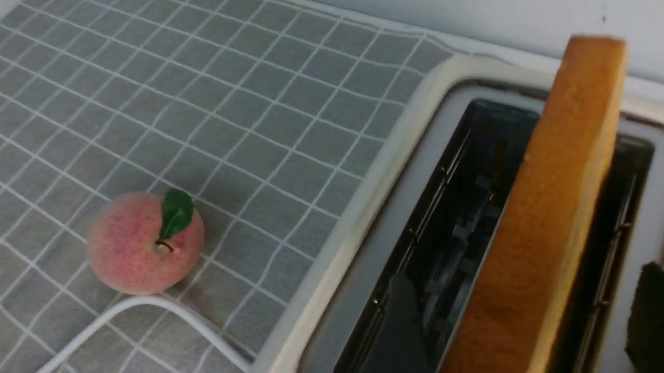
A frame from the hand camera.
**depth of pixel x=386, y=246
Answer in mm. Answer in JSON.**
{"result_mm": 168}

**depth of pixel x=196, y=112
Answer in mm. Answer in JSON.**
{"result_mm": 461}

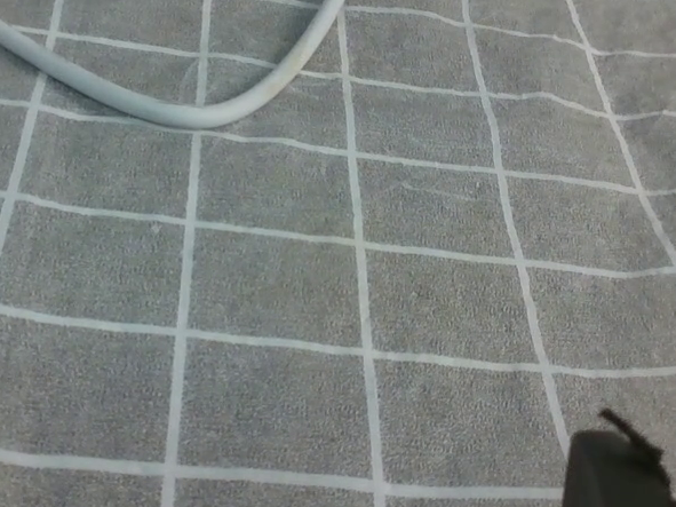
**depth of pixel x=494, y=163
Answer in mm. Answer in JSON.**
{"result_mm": 314}

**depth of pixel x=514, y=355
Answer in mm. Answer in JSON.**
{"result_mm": 260}

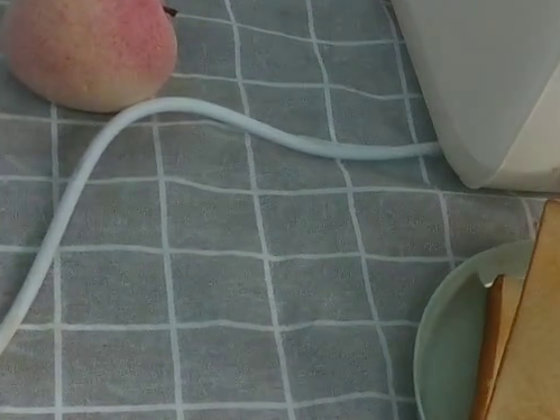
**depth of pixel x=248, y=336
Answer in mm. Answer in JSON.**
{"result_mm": 436}

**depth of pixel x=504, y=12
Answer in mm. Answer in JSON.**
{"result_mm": 461}

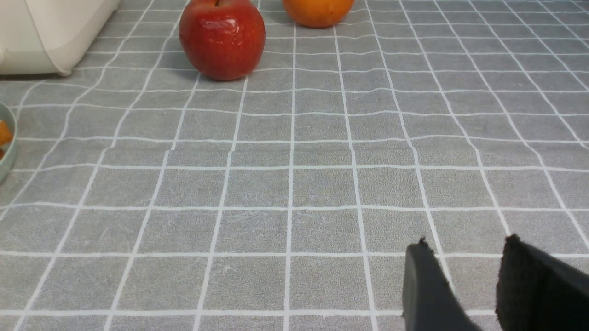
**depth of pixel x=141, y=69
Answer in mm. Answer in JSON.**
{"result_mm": 451}

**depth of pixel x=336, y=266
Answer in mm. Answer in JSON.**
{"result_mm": 264}

